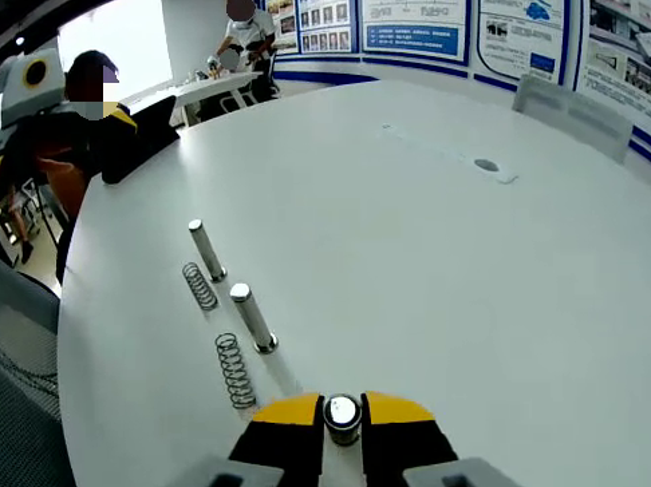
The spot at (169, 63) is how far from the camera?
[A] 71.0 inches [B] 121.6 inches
B
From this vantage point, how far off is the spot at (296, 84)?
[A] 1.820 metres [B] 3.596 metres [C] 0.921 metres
B
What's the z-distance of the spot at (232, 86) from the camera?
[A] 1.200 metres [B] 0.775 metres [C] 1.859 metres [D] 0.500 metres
C
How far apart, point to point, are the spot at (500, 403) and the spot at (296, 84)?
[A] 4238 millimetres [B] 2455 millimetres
A
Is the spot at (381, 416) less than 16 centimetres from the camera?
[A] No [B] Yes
B
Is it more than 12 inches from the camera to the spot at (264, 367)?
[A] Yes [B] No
B
